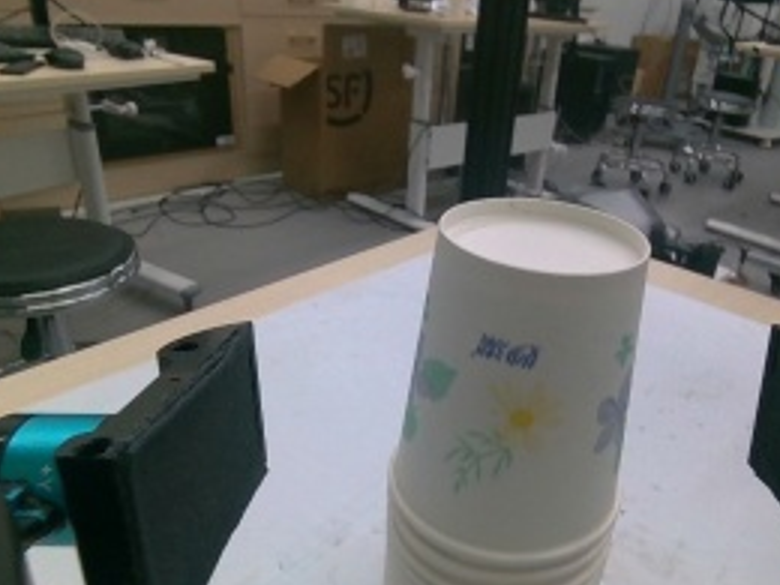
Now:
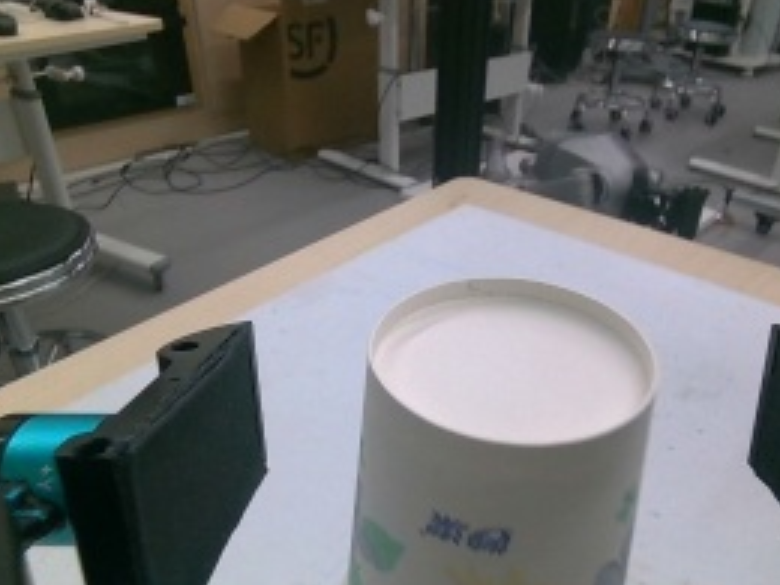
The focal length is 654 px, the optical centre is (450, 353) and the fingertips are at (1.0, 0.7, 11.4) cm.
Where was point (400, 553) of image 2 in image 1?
[453, 378]
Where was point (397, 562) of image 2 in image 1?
[449, 387]
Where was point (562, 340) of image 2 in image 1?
[580, 243]
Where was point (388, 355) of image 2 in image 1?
[454, 235]
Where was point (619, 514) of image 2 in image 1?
[618, 354]
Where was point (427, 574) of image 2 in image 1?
[473, 392]
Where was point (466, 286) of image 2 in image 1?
[508, 205]
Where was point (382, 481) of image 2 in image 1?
[443, 326]
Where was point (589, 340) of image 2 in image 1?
[599, 241]
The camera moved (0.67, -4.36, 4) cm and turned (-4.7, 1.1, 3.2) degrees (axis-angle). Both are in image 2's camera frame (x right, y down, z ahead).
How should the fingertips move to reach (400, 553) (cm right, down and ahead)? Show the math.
In image 1: (453, 378)
Lens distortion: small
Without the rotation = (453, 378) rotated by (4.7, -1.1, -3.2) degrees = (440, 324)
Disparity in y = 324 − 553 = -229 px
Pixels from centre = 324 − 353 = -29 px
Depth = (focal length × move down − pixels from centre × move ahead) ÷ disparity = (654 × (-4.36) − (-29) × 4) ÷ (-229) = (-2851.44 − (-116)) ÷ (-229) = -2735.44 ÷ (-229) = 11.9 cm
Right of the camera = (x − centre x) × depth ÷ focal length = (400 − 450) × 11.9 ÷ 654 = -0.9 cm
Down from the camera = (y − centre y) × depth ÷ focal length = (553 − 353) × 11.9 ÷ 654 = 3.6 cm
From the fingertips = (right, down, depth) − fingertips = (-0.9, 3.6, 11.9) − (1.0, 0.7, 11.4) = (-1.9, 2.9, 0.5) cm
Between the fingers? no
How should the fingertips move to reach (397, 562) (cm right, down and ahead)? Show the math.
In image 1: (449, 387)
Lens distortion: small
Without the rotation = (449, 387) rotated by (4.7, -1.1, -3.2) degrees = (437, 334)
Disparity in y = 334 − 562 = -228 px
Pixels from centre = 334 − 353 = -19 px
Depth = (focal length × move down − pixels from centre × move ahead) ÷ disparity = (654 × (-4.36) − (-19) × 4) ÷ (-228) = (-2851.44 − (-76)) ÷ (-228) = -2775.44 ÷ (-228) = 12.2 cm
Right of the camera = (x − centre x) × depth ÷ focal length = (397 − 450) × 12.2 ÷ 654 = -1.0 cm
Down from the camera = (y − centre y) × depth ÷ focal length = (562 − 353) × 12.2 ÷ 654 = 3.9 cm
From the fingertips = (right, down, depth) − fingertips = (-1.0, 3.9, 12.2) − (1.0, 0.7, 11.4) = (-2.0, 3.2, 0.8) cm
Between the fingers? no
